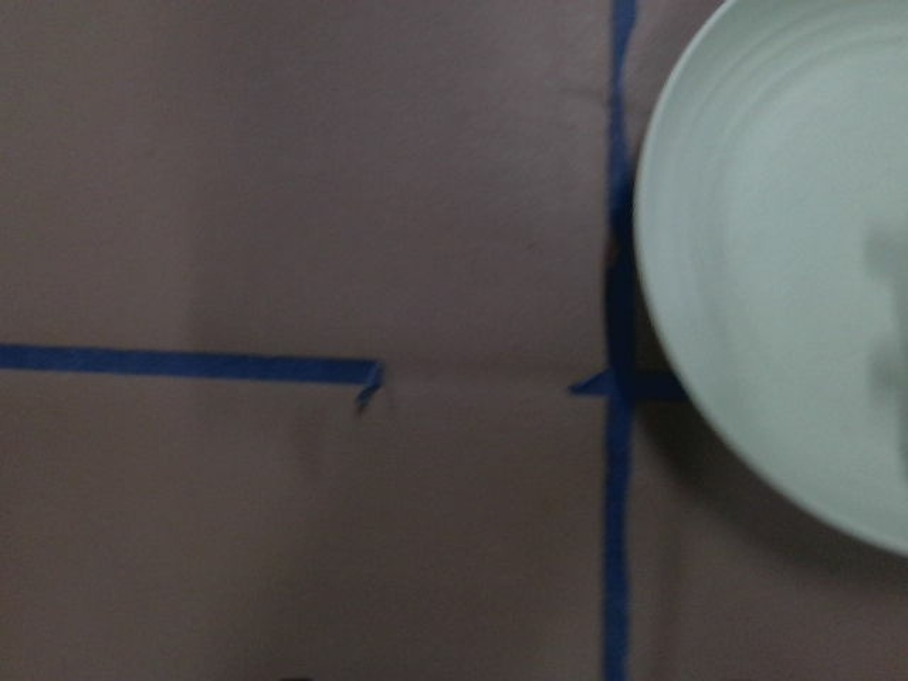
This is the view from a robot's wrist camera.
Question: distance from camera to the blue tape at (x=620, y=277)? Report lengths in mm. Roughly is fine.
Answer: Approx. 250 mm.

